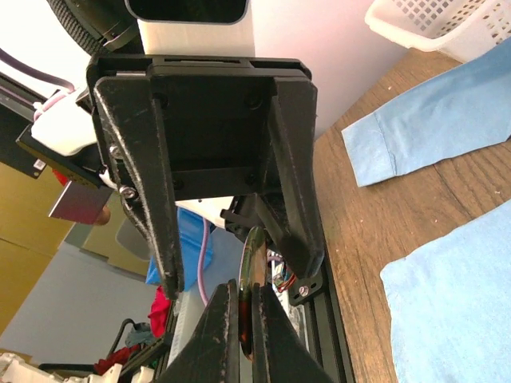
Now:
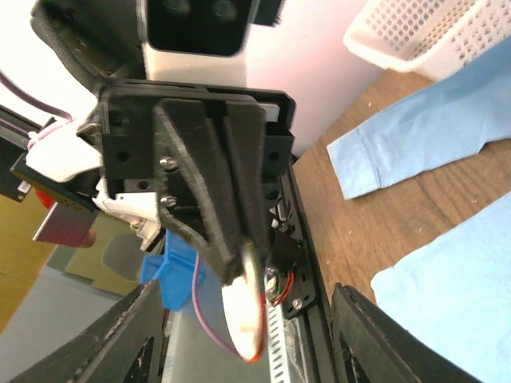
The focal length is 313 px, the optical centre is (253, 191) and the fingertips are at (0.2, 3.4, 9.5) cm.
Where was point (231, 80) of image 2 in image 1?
[235, 49]
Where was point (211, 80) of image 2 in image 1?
[211, 51]
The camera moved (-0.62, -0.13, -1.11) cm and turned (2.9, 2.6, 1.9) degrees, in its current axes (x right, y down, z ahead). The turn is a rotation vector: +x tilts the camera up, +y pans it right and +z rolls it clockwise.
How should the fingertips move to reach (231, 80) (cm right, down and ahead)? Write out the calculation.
Same point in image 1: (235, 49)
Lens distortion: small
With the camera's turn undone = (235, 49) rotated by (-2.9, -2.6, -1.9) degrees = (217, 68)
Parallax in x = 217 - 231 = -14 px
Pixels from centre = 217 - 253 = -36 px
Depth = (focal length * move right - pixels from centre * move ahead) / parallax = (313 * (-0.62) - (-36) * (-1.11)) / (-14) = (-194.06 - 39.96) / (-14) = -234.02 / (-14) = 16.7 cm
Right of the camera = (x - centre x) * depth / focal length = (231 - 253) * 16.7 / 313 = -1.2 cm
Down from the camera = (y - centre y) * depth / focal length = (80 - 191) * 16.7 / 313 = -5.9 cm
From the fingertips = (right, down, depth) - fingertips = (-1.2, -5.9, 16.7) - (0.2, 3.4, 9.5) = (-1.4, -9.3, 7.2) cm
Between the fingers? no
